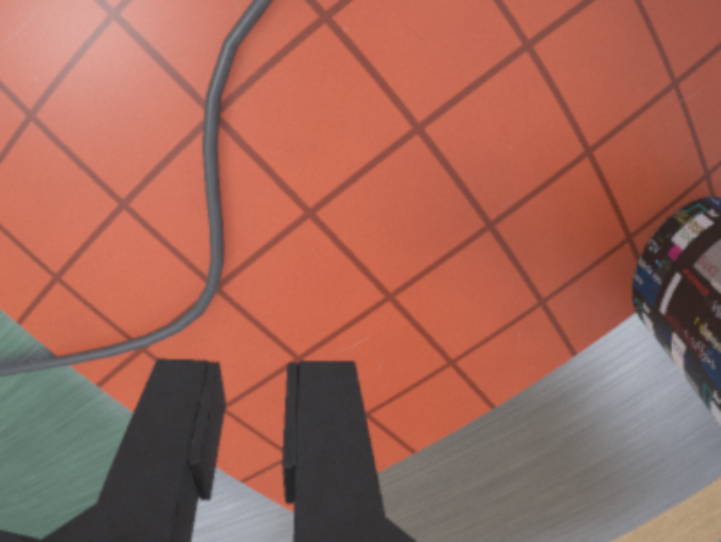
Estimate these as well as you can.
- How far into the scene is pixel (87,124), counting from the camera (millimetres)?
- The depth is 156 mm.
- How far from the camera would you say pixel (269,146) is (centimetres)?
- It's about 17.0 cm away.
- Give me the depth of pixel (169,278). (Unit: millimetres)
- Pixel (169,278) sits about 193 mm away.
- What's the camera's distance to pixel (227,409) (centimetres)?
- Depth: 23.4 cm.
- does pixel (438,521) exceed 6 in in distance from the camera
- yes
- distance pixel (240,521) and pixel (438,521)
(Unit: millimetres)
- Just about 133 mm.
